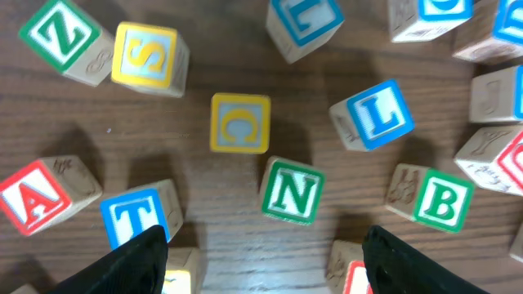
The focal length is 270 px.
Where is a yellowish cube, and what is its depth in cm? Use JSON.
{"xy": [151, 49], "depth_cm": 13.4}
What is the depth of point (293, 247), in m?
0.171
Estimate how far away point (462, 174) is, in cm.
17.7
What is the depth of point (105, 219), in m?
0.135
